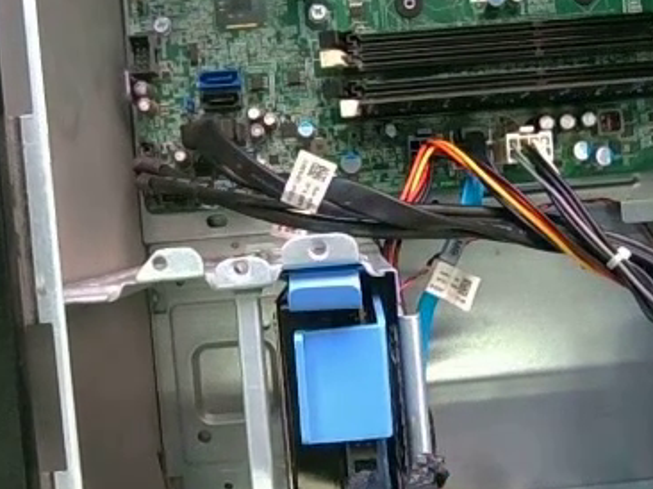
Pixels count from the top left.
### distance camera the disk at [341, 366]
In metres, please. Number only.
0.163

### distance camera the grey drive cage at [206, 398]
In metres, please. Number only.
0.320

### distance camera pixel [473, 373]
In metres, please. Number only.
0.323

